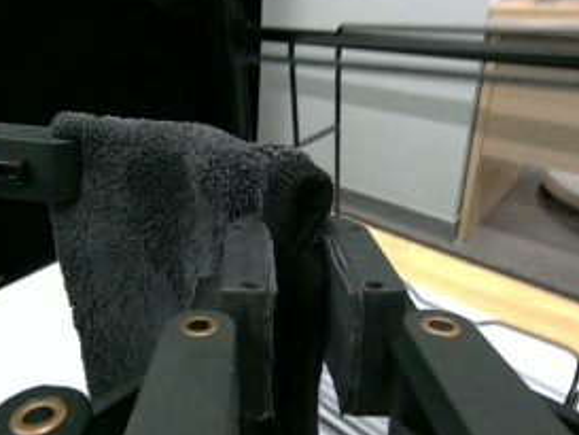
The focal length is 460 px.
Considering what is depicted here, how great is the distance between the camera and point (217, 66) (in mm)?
1500

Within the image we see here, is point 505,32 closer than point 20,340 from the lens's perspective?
No

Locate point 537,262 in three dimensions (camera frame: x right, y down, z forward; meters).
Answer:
(0.773, 0.140, 1.502)

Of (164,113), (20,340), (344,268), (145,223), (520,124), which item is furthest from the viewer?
(164,113)

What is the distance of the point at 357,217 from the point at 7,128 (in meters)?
1.594

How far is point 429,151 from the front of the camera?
59.75 inches

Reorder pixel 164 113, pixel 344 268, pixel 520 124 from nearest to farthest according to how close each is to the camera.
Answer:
pixel 344 268, pixel 520 124, pixel 164 113

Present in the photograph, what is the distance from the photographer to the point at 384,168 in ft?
5.351

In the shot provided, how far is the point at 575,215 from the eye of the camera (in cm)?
171.9

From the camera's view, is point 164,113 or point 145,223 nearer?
point 145,223

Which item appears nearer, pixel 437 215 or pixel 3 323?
pixel 3 323

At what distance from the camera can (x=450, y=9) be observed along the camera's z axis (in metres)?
1.308

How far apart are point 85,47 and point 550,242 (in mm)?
1585

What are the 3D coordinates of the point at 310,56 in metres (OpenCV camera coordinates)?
(0.068, -0.547, 1.580)

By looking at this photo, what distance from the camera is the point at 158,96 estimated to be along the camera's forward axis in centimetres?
153.2

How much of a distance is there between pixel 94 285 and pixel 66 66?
130.0cm

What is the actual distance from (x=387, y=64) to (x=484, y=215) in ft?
2.265

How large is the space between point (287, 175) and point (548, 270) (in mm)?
1582

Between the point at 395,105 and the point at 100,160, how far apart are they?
1.442 meters

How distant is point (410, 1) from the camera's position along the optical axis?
1.363 meters

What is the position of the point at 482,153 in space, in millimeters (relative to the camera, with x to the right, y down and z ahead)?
(590, -196, 1470)

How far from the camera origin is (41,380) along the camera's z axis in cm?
38.5

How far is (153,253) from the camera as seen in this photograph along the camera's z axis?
0.161m
